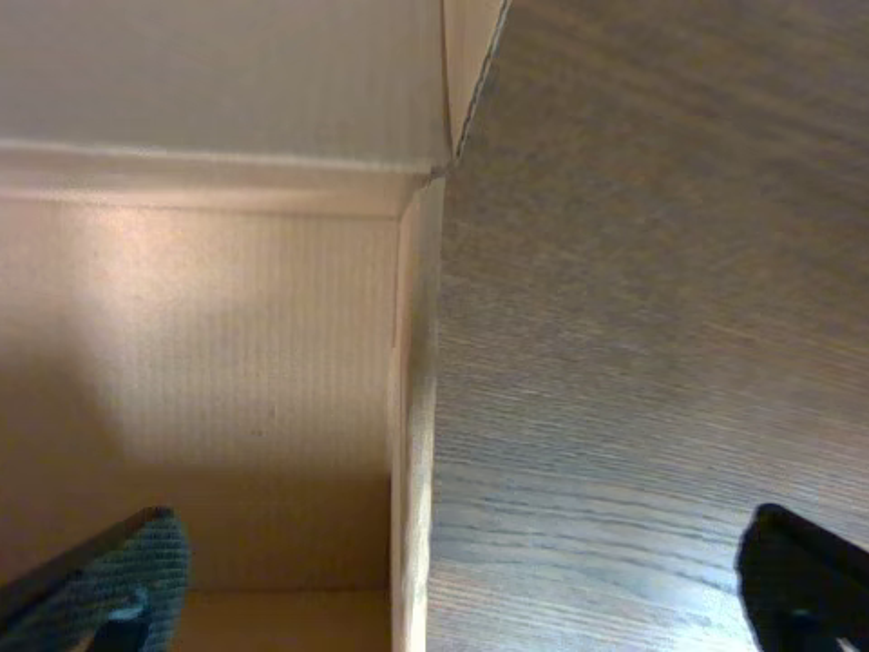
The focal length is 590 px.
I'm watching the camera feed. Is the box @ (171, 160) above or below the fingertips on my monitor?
above

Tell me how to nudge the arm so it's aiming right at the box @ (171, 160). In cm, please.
5.2 left / 5.3 up

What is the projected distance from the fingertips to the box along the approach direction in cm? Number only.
3.5

